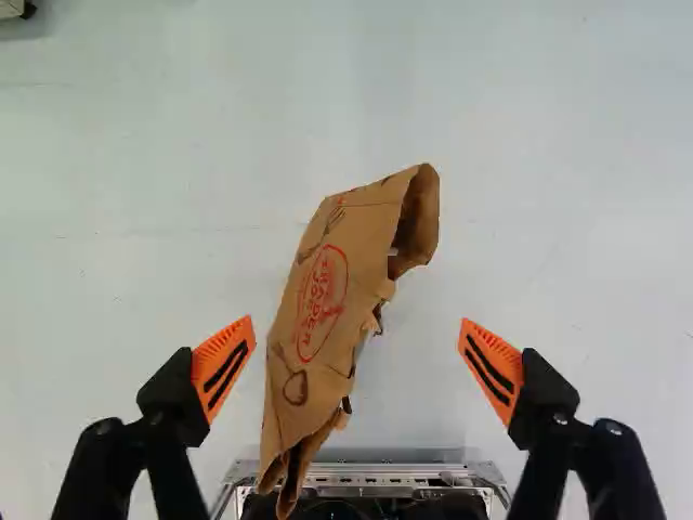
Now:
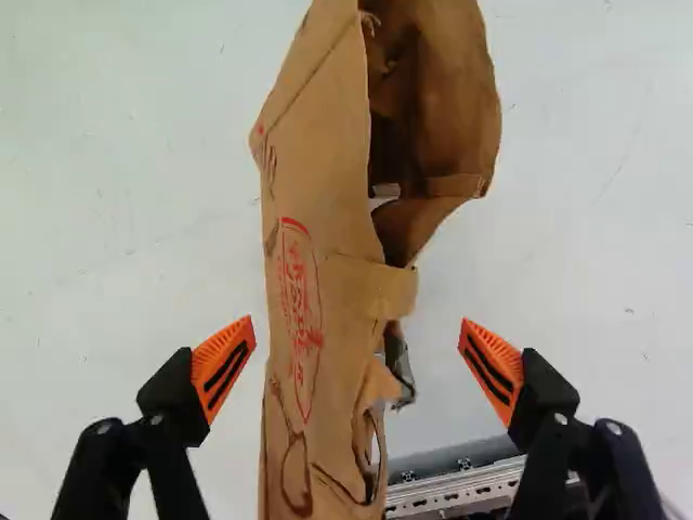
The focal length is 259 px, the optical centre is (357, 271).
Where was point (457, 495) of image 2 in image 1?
[375, 480]
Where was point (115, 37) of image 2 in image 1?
[246, 97]
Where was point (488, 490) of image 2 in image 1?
[399, 481]
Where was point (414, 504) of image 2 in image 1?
[341, 480]
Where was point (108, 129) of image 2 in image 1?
[218, 149]
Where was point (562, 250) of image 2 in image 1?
[486, 319]
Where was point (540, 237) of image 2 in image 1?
[474, 306]
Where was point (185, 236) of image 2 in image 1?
[241, 233]
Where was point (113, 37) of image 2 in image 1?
[245, 96]
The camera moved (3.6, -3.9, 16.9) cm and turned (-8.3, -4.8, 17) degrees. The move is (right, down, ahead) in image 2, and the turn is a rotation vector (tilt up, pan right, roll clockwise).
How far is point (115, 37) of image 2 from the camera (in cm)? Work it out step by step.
In image 1: (246, 97)
Lens distortion: too large to triangulate
Estimated depth ~ 32.9 cm
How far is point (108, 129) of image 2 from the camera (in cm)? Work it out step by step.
In image 1: (218, 149)
Lens distortion: too large to triangulate
Estimated depth ~ 35.8 cm
